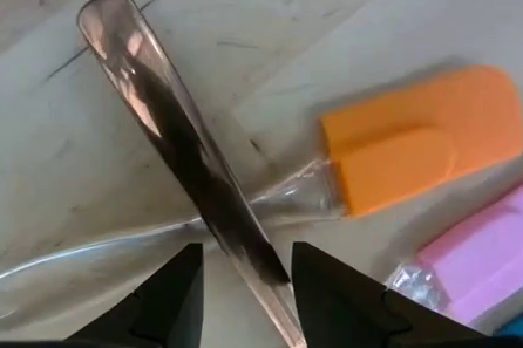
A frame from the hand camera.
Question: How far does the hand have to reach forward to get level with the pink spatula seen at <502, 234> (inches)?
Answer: 0.6in

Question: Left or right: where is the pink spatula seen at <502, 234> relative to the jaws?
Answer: right

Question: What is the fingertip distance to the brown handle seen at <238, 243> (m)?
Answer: 0.008m

